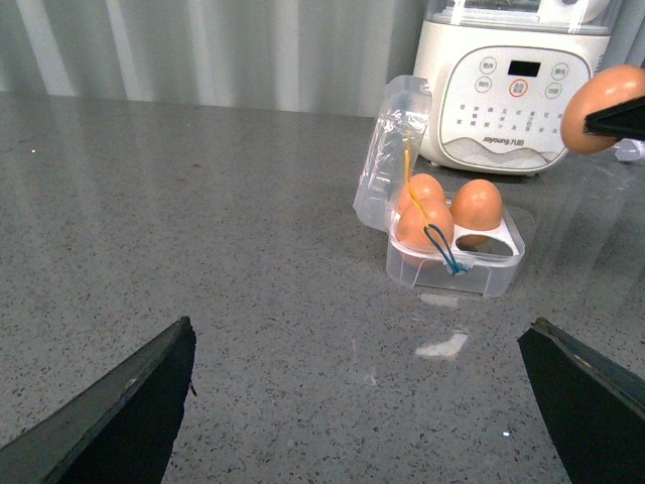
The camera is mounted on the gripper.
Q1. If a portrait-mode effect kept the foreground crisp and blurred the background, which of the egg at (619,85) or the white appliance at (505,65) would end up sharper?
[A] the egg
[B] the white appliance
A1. [A]

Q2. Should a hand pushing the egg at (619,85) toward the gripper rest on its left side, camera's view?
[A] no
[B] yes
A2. [A]

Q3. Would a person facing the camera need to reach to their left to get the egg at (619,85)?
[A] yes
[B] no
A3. [A]

